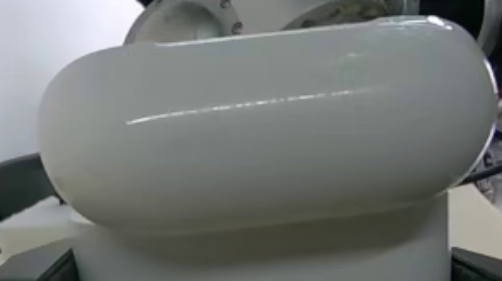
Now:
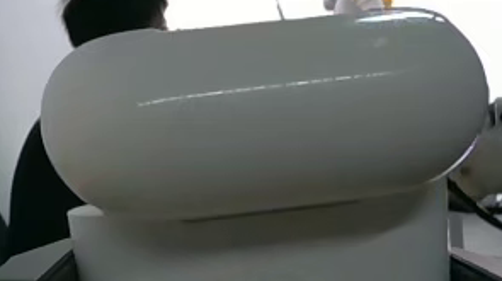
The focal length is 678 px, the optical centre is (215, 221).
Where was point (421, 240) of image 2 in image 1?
moved
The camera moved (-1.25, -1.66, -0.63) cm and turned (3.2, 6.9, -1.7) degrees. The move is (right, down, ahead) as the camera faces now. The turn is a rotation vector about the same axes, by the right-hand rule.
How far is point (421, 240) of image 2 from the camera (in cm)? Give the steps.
In image 1: it moved, so can't triangulate
Depth ≈ 8.6 cm
